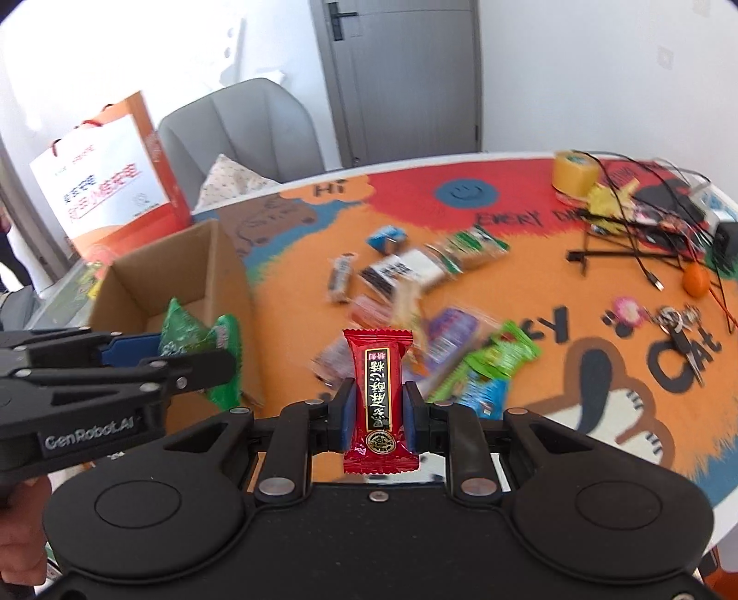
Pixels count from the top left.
From where the camera is, is the colourful mat at [577, 286] the more distant one compared to the point at [240, 129]? True or false? Answer: False.
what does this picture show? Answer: a black gripper holds a red snack packet over a colourful painted table scattered with other small packets, with a second gripper and a cardboard box on the left.
Identify whichever of the point at [378, 397] and the white-and-orange paper bag at [106, 185] lies farther from the camera. Answer: white-and-orange paper bag
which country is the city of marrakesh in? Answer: morocco
Can you tell me which is farther away, the box at [180, 273] or the green packet at [203, 342]? Answer: box
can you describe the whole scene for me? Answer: a table with a bright, cartoonish orange, red and blue top has a loose pile of wrapped snacks in the middle and a tangle of cables and small bits on the right. on the left there's an open cardboard box, a paper bag and a grey chair, with a grey door and pale walls behind. black grippers reach in from the front and the left, each holding a packet.
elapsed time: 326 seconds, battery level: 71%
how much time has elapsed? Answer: 326 seconds
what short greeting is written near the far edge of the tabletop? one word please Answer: hi
